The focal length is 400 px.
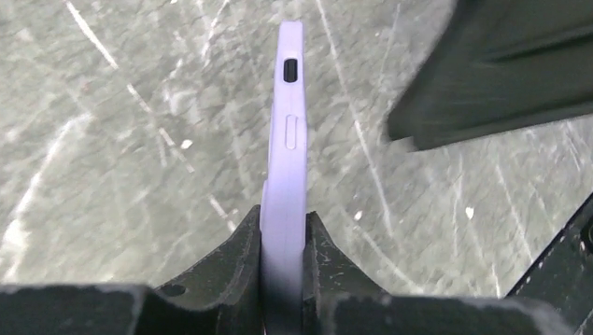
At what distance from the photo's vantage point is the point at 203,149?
301 mm

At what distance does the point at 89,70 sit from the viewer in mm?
294

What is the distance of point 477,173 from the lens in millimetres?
362

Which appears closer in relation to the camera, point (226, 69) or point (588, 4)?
point (588, 4)

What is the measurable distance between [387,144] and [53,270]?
26.1 centimetres

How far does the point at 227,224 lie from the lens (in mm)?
291

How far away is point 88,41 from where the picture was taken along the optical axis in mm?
299

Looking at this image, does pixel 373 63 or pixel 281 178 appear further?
pixel 373 63

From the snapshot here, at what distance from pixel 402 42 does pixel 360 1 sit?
5.6 centimetres

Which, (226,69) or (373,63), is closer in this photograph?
(226,69)

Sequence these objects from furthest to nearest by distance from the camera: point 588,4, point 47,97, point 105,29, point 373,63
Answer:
point 373,63 > point 105,29 > point 47,97 > point 588,4

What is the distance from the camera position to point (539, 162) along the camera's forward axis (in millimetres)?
384

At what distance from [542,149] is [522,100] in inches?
12.53

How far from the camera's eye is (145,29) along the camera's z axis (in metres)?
0.314

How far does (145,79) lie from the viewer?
0.995 feet

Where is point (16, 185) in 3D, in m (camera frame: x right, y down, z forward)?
(-0.181, 0.011, 0.262)

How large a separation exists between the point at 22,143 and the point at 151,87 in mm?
92

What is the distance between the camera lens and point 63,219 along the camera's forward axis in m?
0.264

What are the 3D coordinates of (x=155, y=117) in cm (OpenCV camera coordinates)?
(-10.3, -3.7, 29.8)

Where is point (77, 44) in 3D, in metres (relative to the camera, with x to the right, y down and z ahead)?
(-0.160, -0.090, 0.297)

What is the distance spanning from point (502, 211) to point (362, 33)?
20.6 centimetres

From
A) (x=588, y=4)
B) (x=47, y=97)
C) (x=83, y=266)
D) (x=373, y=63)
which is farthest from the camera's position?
(x=373, y=63)

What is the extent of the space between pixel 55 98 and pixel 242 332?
27.3 cm
